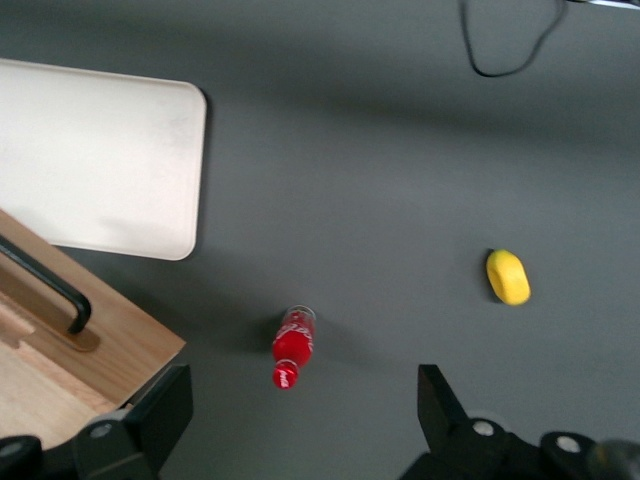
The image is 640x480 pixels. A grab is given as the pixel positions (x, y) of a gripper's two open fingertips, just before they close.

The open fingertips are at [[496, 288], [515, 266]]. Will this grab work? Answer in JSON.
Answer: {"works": false, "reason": "too_narrow"}

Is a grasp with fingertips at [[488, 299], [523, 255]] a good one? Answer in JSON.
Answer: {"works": true}

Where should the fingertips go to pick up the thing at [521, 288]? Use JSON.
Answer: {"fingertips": [[482, 286], [527, 266]]}

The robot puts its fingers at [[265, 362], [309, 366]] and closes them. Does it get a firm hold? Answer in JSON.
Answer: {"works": true}

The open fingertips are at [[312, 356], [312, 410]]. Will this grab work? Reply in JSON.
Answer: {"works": false, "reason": "misses"}

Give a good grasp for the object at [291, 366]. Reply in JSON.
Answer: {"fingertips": [[267, 361], [307, 371]]}

